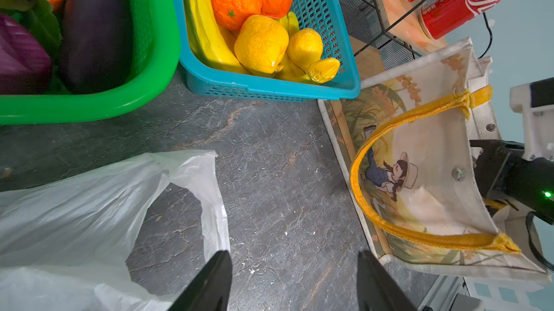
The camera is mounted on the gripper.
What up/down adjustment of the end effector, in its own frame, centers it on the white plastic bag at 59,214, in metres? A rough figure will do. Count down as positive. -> 0.04
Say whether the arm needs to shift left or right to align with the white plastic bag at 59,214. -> left
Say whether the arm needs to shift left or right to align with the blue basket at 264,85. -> left
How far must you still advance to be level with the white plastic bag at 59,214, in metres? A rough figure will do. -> 0.07
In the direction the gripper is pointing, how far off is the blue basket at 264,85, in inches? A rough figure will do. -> 7
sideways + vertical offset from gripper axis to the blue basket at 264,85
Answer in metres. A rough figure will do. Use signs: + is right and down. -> (-0.03, -0.03)
